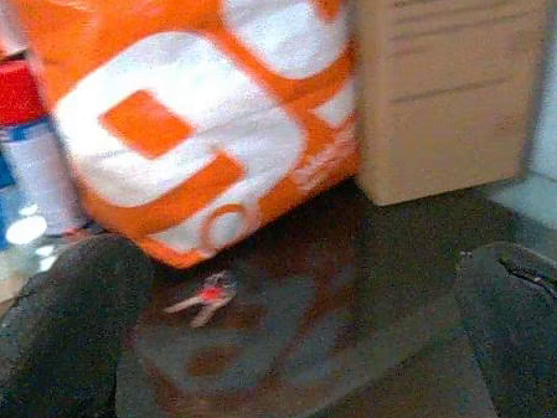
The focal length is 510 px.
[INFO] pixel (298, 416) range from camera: 0.367m
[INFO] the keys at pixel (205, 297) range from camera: 0.477m
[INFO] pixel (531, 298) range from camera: 0.076m
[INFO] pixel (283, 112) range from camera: 0.487m
